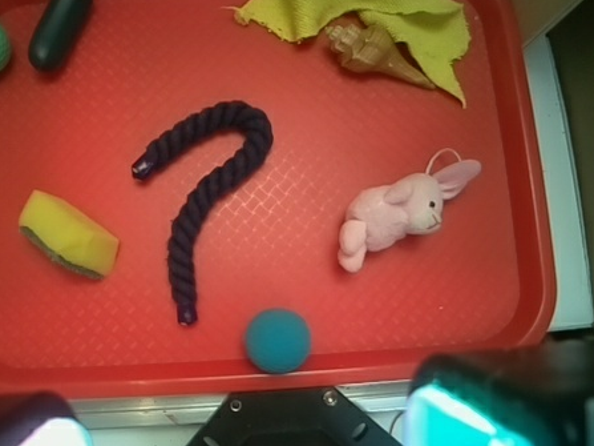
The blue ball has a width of 4.0 cm.
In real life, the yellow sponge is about 6.6 cm long.
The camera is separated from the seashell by 28.2 cm.
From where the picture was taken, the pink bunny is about 26.0 cm away.
